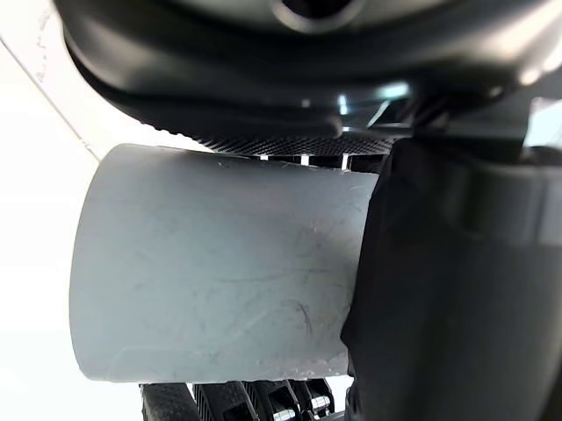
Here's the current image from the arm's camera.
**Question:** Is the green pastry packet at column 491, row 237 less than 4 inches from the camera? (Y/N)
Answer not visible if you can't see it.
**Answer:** not visible

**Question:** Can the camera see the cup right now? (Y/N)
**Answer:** Y

